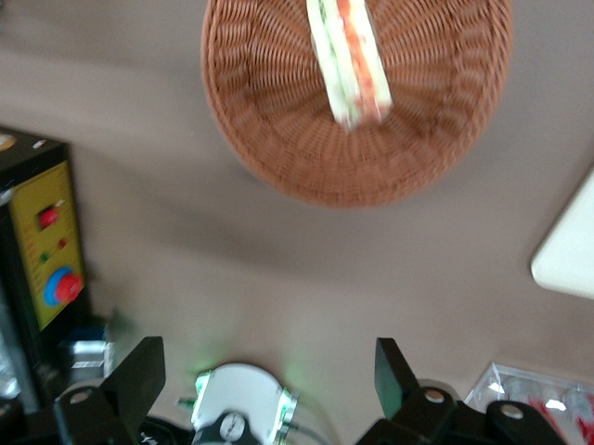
Is the basket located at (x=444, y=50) still farther away than 60 cm along the line the tool tip is pointing?

no

What lateral correction lines the TCP up with the basket in cm?

16.2 cm right

In the gripper's own coordinates, how far up or down is the basket from its approach axis in cm?

19.7 cm up

